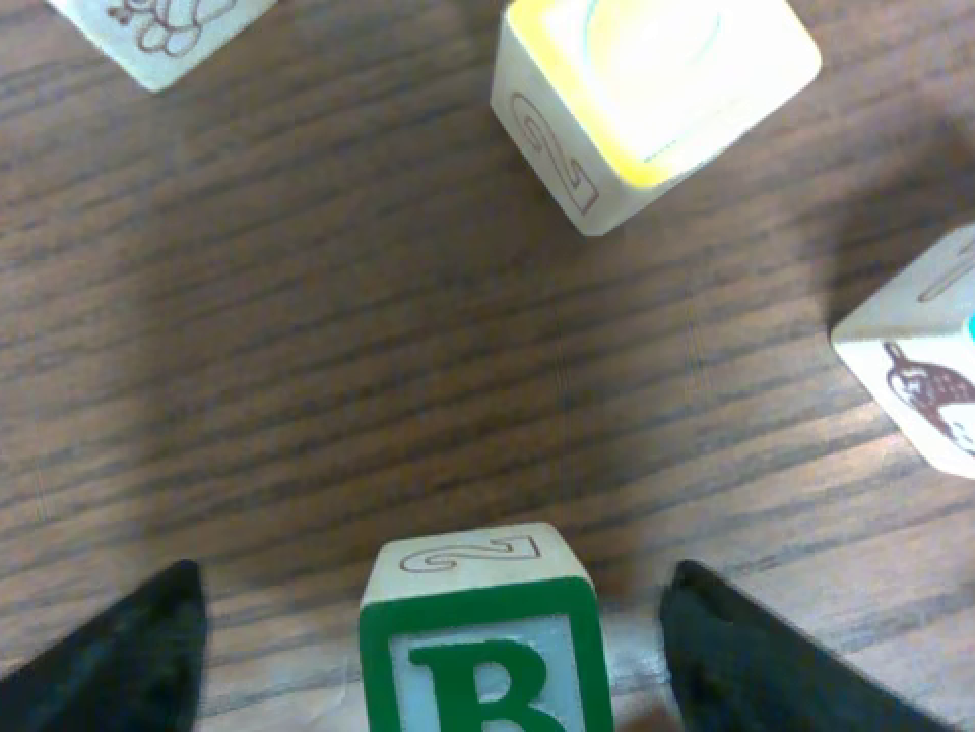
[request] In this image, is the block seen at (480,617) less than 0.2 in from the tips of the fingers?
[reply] Nope.
